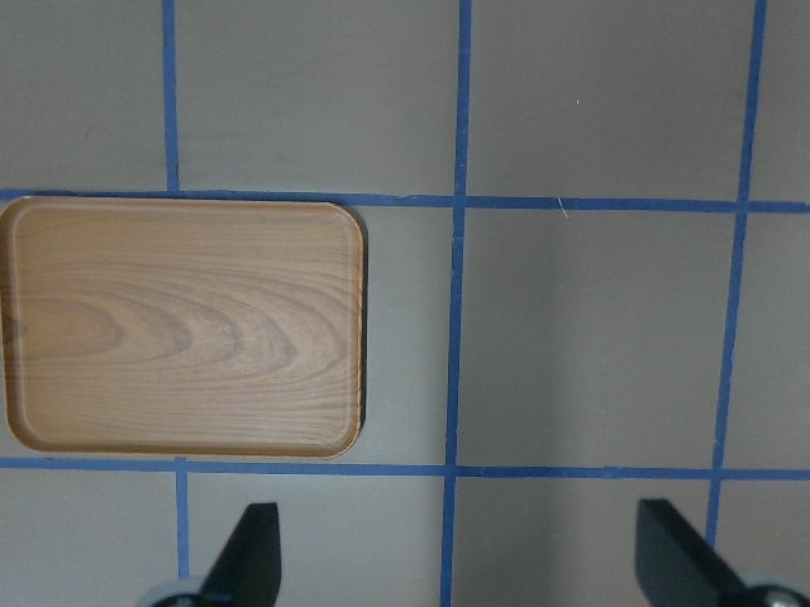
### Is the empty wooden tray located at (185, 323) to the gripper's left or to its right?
left

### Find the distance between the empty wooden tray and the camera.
51.3 cm

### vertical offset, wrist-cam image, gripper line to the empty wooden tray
0.2 cm up

